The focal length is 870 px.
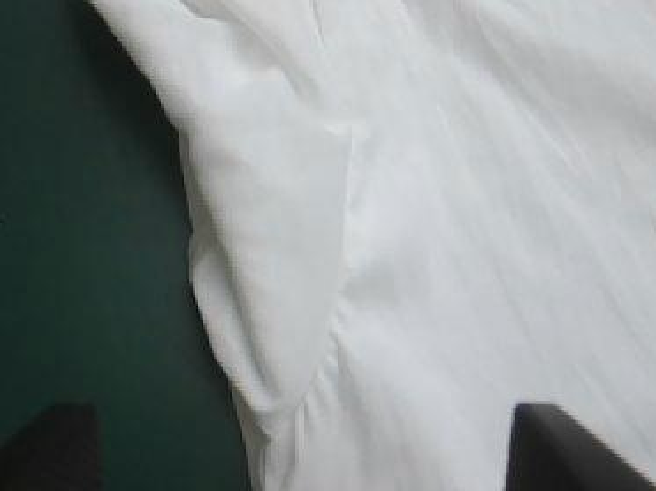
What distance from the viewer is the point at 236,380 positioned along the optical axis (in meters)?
0.26

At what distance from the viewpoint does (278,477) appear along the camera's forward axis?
266 mm

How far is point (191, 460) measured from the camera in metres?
0.27

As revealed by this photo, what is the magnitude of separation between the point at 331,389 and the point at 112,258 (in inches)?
3.18

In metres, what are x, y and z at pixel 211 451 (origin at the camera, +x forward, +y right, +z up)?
(0.268, -0.036, -0.063)

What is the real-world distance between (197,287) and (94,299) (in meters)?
0.03

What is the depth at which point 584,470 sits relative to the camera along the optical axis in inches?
3.81

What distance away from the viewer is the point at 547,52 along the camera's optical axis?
316 millimetres

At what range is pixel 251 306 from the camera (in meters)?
0.27

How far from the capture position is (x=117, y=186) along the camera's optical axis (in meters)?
0.28

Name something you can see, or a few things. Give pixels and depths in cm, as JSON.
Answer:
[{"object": "folded sleeve", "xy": [267, 209], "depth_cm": 28.0}]

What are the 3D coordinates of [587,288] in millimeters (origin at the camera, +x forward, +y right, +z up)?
(299, 88, -15)

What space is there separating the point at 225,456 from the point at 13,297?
82mm

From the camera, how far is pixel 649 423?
0.955 ft

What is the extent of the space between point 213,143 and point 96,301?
0.202 feet
